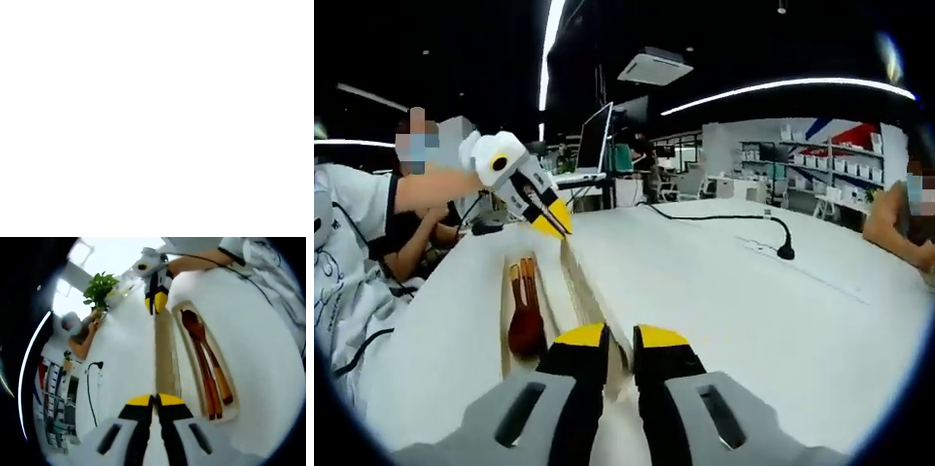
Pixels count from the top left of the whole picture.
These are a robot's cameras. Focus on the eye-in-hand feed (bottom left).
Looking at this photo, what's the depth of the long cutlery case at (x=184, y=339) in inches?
roughly 7.5 inches
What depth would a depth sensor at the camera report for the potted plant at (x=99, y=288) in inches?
roughly 24.7 inches
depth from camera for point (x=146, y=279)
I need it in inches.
roughly 9.4 inches
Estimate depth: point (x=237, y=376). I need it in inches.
roughly 4.1 inches
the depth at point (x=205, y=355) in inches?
roughly 5.9 inches
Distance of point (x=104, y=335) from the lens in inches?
roughly 22.1 inches
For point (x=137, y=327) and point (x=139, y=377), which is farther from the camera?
point (x=137, y=327)
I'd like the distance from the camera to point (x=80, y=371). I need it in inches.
roughly 78.8 inches
